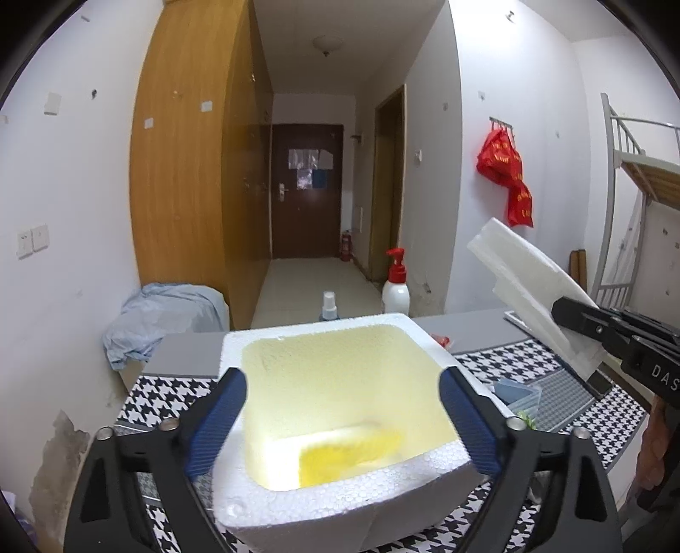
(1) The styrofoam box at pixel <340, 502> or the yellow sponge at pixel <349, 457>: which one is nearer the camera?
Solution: The styrofoam box
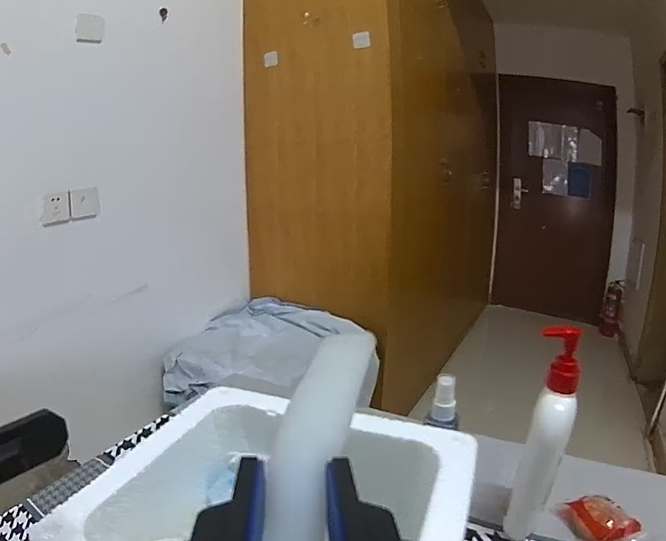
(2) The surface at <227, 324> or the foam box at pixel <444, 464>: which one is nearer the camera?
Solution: The foam box at pixel <444, 464>
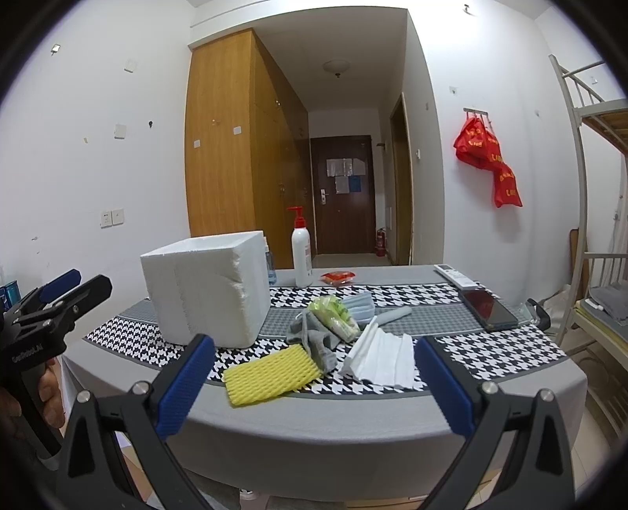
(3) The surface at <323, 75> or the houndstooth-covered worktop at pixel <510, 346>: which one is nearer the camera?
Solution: The houndstooth-covered worktop at pixel <510, 346>
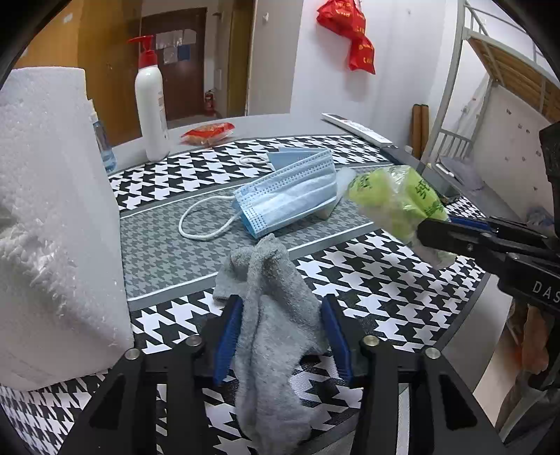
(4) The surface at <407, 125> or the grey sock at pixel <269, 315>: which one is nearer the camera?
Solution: The grey sock at pixel <269, 315>
